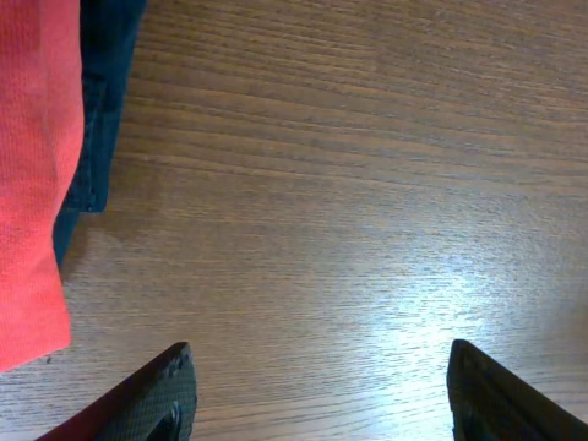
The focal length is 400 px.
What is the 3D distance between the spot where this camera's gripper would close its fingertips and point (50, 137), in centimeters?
9.2

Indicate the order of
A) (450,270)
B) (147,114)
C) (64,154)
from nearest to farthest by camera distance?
(64,154)
(147,114)
(450,270)

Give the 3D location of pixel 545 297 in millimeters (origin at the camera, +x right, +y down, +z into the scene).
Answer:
(165, 50, 248)

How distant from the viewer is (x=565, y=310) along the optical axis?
0.838ft

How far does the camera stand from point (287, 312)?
21.8 centimetres

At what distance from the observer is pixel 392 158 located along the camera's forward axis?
19.7 centimetres

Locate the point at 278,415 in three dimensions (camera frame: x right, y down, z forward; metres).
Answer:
(-0.009, 0.119, 0.243)

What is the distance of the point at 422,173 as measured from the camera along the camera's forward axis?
0.663 ft

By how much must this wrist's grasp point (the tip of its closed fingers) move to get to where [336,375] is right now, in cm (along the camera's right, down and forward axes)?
(2.0, 6.0, 14.5)

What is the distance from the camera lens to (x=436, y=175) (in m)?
0.20

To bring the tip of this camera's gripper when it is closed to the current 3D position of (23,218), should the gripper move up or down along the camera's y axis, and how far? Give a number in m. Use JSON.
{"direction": "up", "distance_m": 0.035}

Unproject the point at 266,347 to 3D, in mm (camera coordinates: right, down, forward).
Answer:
(-15, 71, 224)

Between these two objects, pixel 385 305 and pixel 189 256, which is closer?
pixel 189 256

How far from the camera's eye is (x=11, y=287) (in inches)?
5.04

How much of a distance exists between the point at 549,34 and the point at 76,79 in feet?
0.68

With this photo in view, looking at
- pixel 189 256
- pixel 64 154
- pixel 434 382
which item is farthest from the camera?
pixel 434 382

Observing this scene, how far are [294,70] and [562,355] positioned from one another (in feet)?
0.89

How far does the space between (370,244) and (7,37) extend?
0.551ft

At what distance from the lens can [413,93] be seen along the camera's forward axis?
187mm

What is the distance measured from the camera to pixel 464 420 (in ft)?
0.27

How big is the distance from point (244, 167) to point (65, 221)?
3.04 inches

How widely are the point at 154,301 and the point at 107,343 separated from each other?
0.03 metres

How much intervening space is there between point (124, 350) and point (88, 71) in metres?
0.14

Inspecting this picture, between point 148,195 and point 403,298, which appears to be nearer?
point 148,195

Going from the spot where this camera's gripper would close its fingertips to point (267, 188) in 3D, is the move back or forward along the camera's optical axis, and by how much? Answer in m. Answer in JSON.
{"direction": "forward", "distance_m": 0.097}

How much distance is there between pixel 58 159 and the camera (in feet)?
0.41

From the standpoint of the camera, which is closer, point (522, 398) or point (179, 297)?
point (522, 398)
